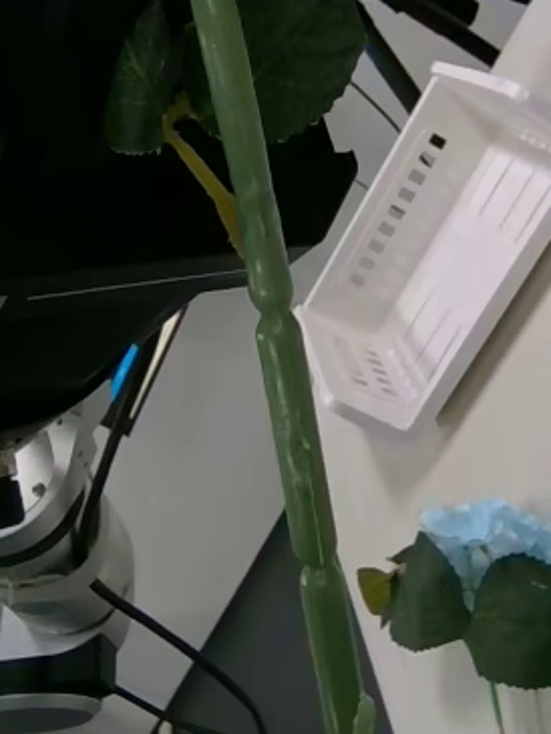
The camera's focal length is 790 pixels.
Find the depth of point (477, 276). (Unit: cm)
approximately 85.1 centimetres

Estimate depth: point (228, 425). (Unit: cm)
approximately 283.9 centimetres

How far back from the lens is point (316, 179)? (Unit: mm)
approximately 149 millimetres

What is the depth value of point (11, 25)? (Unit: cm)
approximately 10.3 centimetres

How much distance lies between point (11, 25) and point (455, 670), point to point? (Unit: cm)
approximately 66.3 centimetres

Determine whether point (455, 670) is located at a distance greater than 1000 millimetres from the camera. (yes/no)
no

